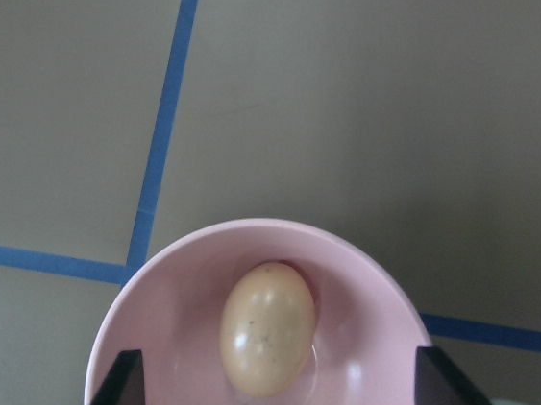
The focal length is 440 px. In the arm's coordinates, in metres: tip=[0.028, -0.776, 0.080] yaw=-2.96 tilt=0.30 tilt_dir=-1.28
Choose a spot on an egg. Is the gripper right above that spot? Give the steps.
Egg: pixel (267, 327)
Going straight down, the gripper lands at: (272, 346)
Gap right in the image ≈ -0.002 m
Gap up in the image ≈ 0.008 m
Image right, in the arm's axes = (cos(yaw), sin(yaw)) = (cos(-2.96), sin(-2.96)) = (-0.984, -0.181)
Image up, in the arm's axes = (-sin(yaw), cos(yaw)) = (0.181, -0.984)
Move = gap right × image right + gap up × image up = -0.002 × (-0.984, -0.181) + 0.008 × (0.181, -0.984) = (0.003, -0.008) m
New position = tip + move = (0.028, -0.776) + (0.003, -0.008) = (0.031, -0.784) m
Length of the move = √(0.003² + (-0.008)²) = 0.009 m
Lined up (within 0.02 m)? 0.009 < 0.02, so yes
